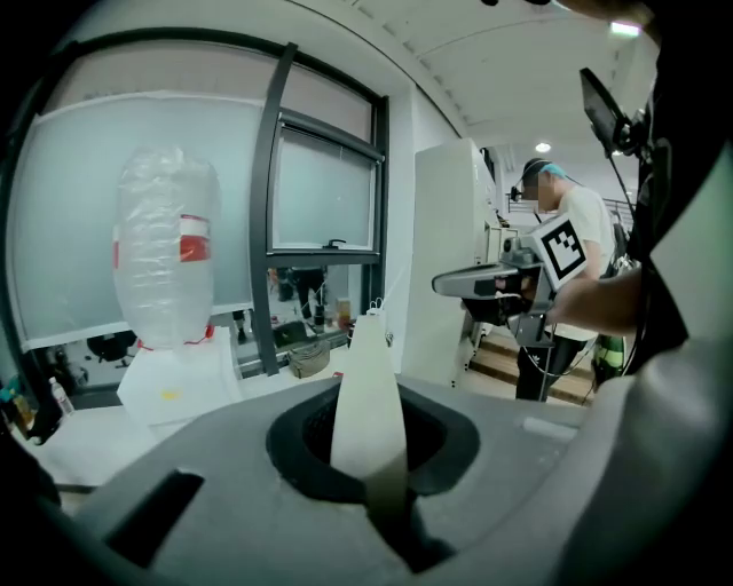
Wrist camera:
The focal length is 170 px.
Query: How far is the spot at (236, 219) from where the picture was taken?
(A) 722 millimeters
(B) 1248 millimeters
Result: A
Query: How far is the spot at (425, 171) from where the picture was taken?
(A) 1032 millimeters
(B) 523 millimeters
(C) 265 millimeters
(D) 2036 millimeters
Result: A
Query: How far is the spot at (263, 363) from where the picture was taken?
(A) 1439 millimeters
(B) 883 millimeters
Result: B
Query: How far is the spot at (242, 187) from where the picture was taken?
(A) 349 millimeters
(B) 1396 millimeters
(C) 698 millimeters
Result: C
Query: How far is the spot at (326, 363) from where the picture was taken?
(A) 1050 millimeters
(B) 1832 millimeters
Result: A
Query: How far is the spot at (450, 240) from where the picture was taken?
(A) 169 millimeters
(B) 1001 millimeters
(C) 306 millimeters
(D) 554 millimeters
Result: B
